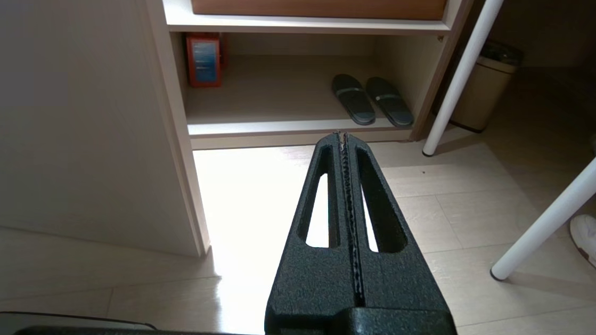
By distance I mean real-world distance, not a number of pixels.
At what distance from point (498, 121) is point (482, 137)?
0.156m

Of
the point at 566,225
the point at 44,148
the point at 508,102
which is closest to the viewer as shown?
the point at 44,148

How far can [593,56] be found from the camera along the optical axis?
173.9 centimetres

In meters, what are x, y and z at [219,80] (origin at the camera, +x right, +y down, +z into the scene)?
(-0.299, -0.328, 1.298)

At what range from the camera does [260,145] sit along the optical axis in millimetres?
1203

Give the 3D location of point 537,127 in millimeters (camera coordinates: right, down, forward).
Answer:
(993, -165, 1372)

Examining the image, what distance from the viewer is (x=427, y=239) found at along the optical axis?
38.34 inches

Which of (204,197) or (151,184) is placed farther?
(204,197)

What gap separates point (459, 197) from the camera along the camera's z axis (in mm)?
1093

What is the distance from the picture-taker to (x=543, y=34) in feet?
5.370

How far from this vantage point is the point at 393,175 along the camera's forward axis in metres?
1.135

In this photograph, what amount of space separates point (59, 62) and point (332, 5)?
66.3cm

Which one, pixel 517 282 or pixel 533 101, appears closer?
pixel 517 282

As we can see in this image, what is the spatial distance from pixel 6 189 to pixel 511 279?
4.098 ft

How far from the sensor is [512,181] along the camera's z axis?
1156 millimetres

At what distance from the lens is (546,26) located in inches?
63.20

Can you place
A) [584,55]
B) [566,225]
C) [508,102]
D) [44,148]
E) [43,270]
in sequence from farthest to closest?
1. [584,55]
2. [508,102]
3. [566,225]
4. [43,270]
5. [44,148]

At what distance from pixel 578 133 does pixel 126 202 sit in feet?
5.458

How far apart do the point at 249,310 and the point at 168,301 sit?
0.633 feet

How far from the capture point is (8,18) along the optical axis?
1.540ft

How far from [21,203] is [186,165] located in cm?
44.2

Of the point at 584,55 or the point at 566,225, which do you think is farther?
the point at 584,55

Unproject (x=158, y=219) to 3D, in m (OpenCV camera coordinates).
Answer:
(-0.313, 0.117, 0.774)
